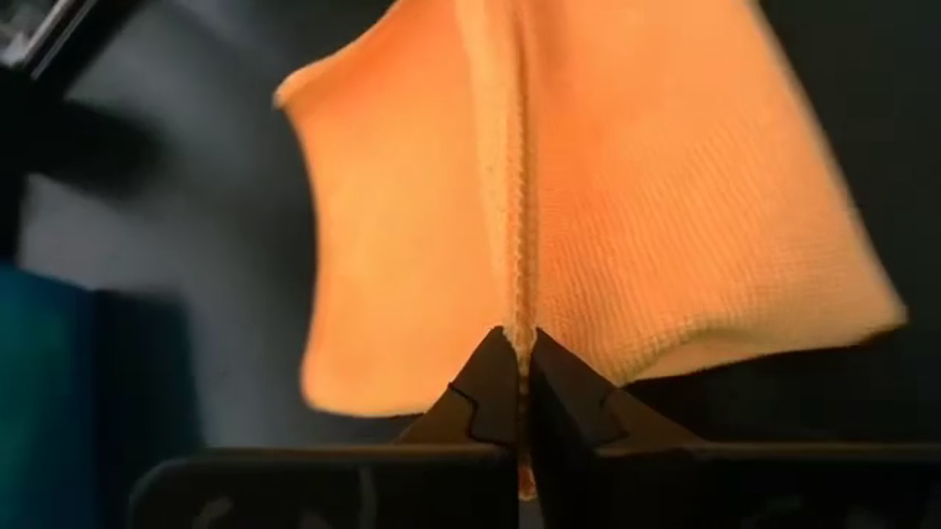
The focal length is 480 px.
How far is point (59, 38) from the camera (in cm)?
48.6
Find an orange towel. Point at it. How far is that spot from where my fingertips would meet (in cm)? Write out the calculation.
Where the fingertips would meet: at (518, 352), depth ~ 11.0 cm
Orange towel: at (663, 206), depth ~ 13.9 cm
Ahead = object depth - fingertip depth = 13.9 - 11.0 = 2.9 cm
Right of the fingertips ~ 4.5 cm
Down from the fingertips ~ -3.7 cm
Straight-line distance = sqrt(ahead**2 + right**2 + down**2) = sqrt(2.9**2 + 4.5**2 + (-3.7)**2) = 6.5 cm
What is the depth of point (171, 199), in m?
0.317
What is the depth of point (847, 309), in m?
0.116
